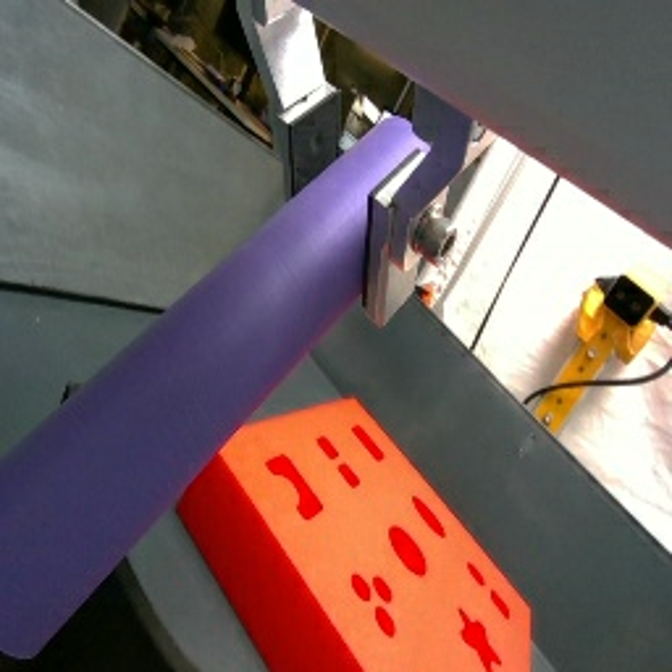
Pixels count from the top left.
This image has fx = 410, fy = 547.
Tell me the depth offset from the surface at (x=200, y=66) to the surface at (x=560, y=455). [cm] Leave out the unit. -238.1
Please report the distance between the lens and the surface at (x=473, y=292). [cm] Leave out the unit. 61.5
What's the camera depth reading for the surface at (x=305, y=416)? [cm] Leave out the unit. 35.9
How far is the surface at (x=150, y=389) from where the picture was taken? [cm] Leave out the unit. 9.8
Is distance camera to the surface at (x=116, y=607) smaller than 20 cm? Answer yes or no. Yes
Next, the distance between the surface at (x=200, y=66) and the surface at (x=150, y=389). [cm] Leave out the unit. 322.0
